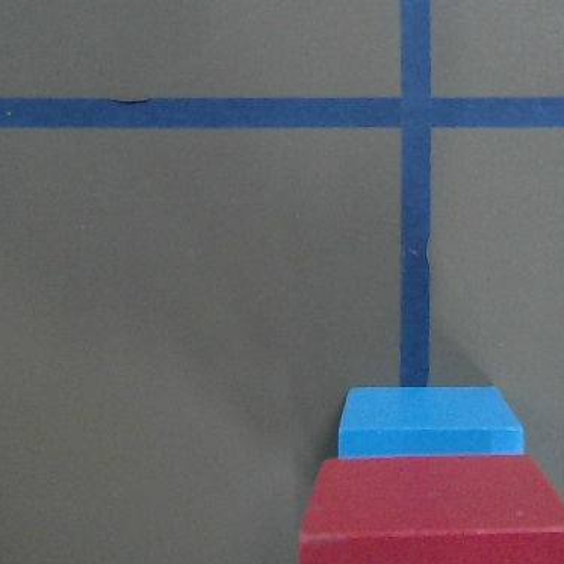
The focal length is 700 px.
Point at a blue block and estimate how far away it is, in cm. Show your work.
Position in the image: (430, 422)
Opposite edges: (339, 423), (520, 423)
Apparent size = 520 − 339 = 181 px
Actual size ≈ 5.0 cm
Distance = focal length × actual size ÷ apparent size = 700 × 5.0 ÷ 181 = 19.3 cm
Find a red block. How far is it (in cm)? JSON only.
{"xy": [439, 533], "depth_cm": 12.7}
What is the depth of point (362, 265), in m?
0.24
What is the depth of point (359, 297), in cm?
23.8
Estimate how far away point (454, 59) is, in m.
0.23
